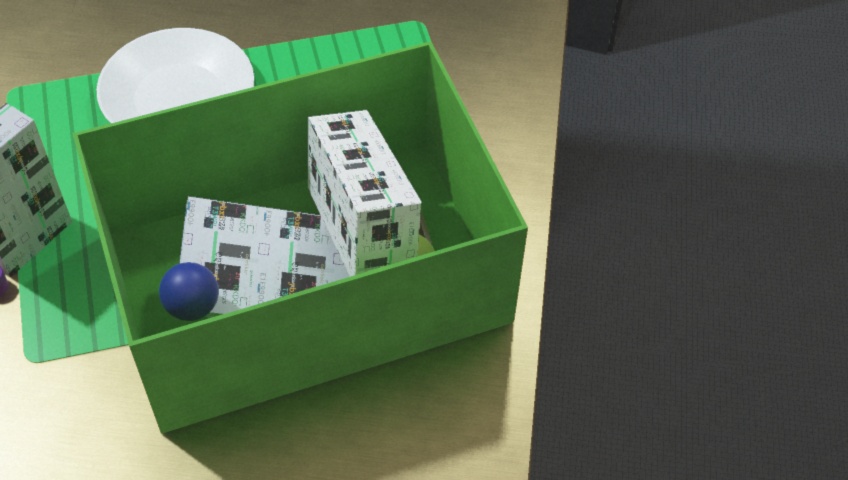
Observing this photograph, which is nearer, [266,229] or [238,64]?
[266,229]

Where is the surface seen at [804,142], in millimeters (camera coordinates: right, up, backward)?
(772, 198, -2422)

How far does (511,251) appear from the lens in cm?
114.8

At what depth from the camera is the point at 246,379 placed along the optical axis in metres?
1.158

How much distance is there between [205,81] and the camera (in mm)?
1451

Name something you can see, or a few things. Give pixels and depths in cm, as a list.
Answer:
- plate (170, 72): 145.9 cm

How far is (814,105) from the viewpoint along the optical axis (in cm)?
248.2

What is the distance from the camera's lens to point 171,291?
112.7 centimetres

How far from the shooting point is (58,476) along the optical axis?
115.6 cm

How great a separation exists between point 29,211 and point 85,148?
0.367ft

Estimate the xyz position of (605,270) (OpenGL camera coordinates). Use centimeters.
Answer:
(33.9, -5.7, -223.2)

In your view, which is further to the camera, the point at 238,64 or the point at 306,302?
the point at 238,64

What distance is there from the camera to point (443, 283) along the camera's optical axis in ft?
3.771

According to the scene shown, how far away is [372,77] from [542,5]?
0.369 metres

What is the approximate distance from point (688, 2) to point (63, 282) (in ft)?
5.835

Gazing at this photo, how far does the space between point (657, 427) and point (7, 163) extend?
4.087 ft

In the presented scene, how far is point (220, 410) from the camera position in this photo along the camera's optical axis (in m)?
1.187

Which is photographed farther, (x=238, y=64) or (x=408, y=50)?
(x=238, y=64)
